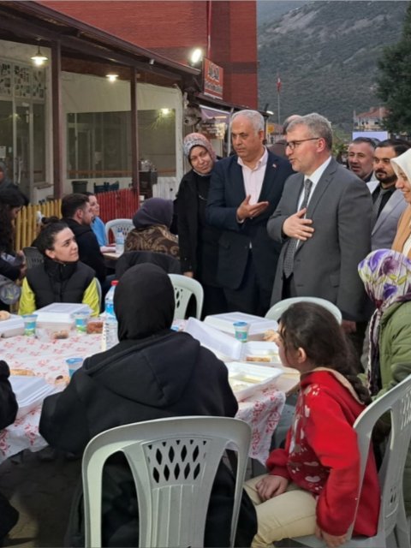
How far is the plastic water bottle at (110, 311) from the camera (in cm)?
391.0
